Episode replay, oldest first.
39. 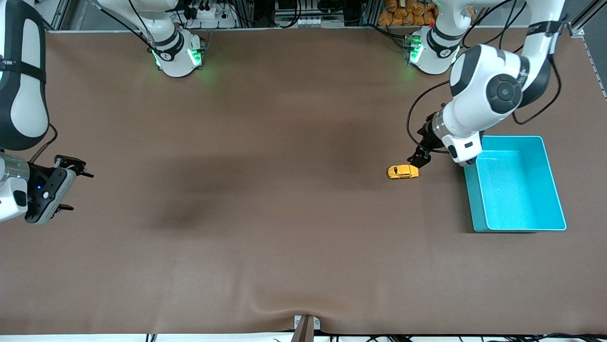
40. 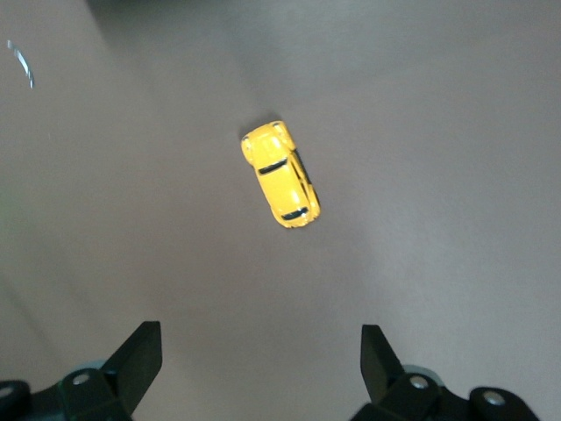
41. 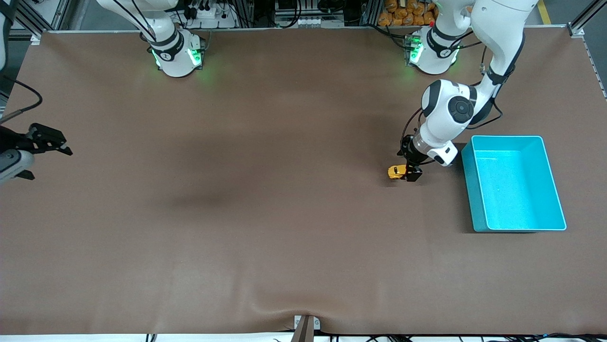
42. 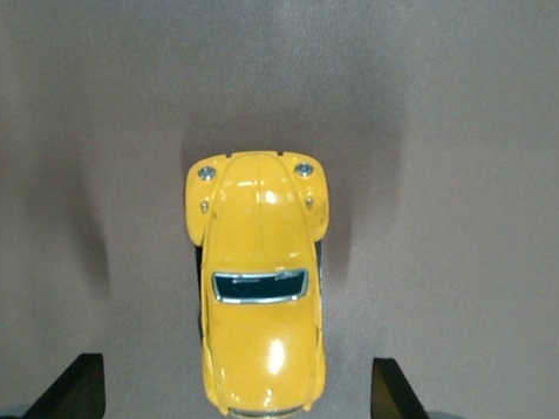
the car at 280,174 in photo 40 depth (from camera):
31.6 centimeters.
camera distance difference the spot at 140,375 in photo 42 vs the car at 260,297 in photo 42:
5.0 centimeters.
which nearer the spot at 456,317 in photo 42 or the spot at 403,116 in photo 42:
The spot at 403,116 in photo 42.
